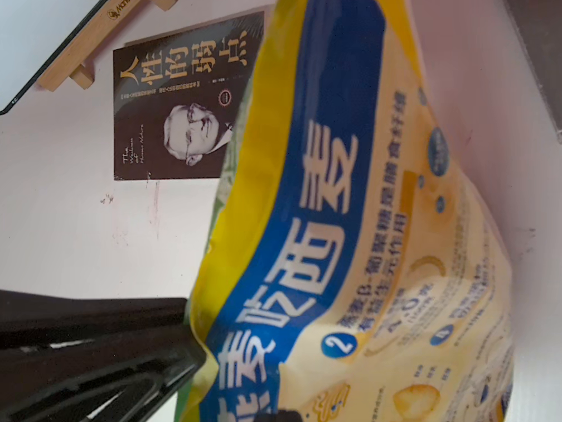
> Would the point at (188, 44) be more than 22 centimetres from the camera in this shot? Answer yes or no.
yes
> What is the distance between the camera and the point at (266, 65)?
8.2 centimetres
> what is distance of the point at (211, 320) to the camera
10.1 centimetres
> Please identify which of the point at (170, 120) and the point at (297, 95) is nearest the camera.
the point at (297, 95)
